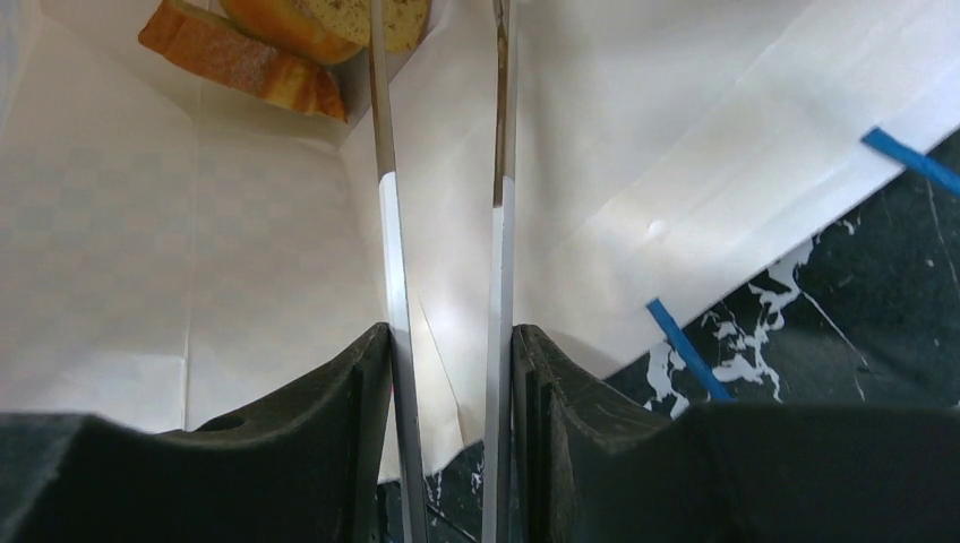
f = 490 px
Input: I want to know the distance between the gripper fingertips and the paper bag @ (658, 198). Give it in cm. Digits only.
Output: 11.0
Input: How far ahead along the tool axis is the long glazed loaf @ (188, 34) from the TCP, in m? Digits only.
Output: 0.160
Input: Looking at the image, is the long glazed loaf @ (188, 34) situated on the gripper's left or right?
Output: left
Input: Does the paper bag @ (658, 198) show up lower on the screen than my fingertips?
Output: no
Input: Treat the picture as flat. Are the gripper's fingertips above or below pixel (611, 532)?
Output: above
